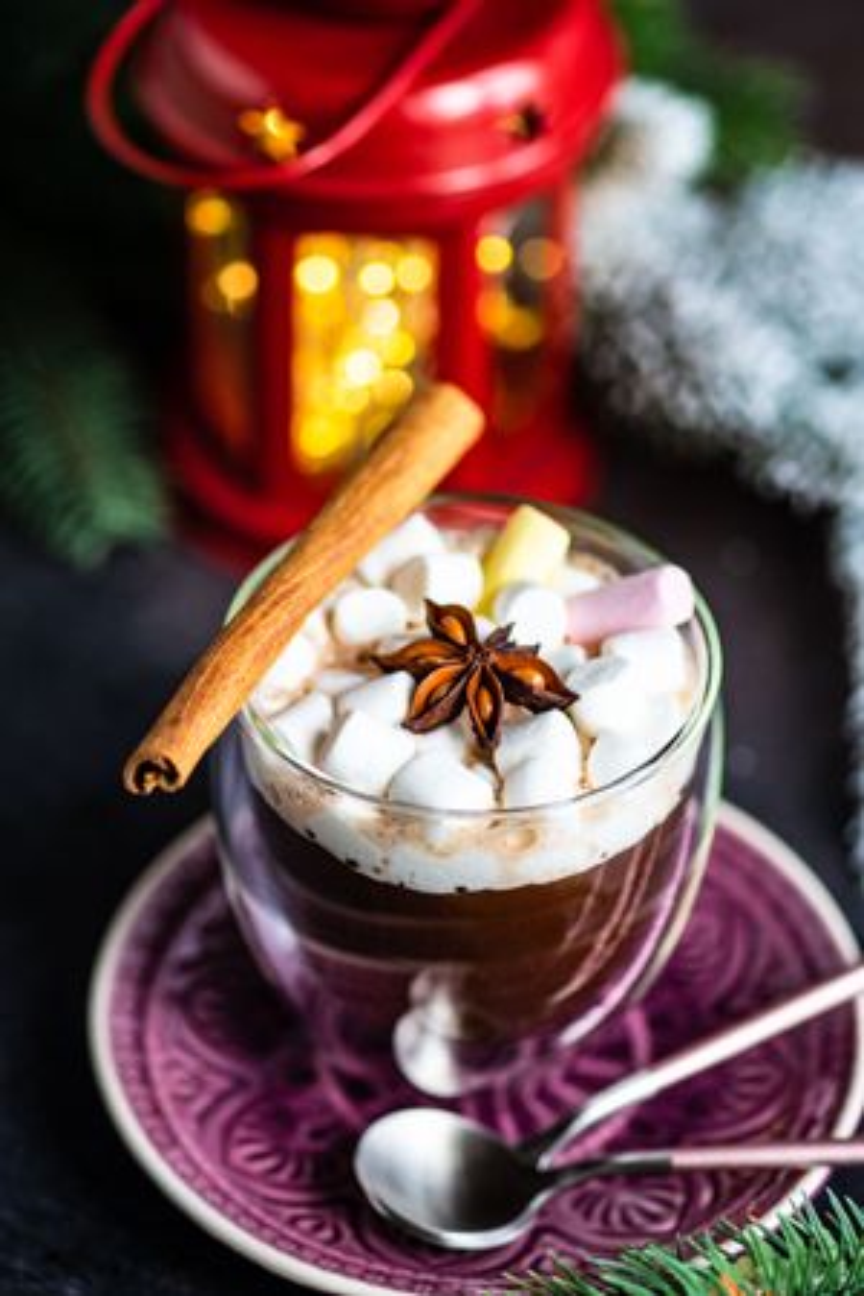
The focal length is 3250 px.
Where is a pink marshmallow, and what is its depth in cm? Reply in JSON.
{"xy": [632, 606], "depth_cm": 55.2}
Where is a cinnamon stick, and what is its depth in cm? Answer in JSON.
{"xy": [306, 583], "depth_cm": 54.6}
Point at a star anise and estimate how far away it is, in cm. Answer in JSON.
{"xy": [473, 675], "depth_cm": 53.4}
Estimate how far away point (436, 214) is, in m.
0.66
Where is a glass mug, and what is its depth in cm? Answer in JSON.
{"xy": [519, 900], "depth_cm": 53.7}
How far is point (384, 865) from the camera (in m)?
0.53
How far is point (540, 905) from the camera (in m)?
0.54
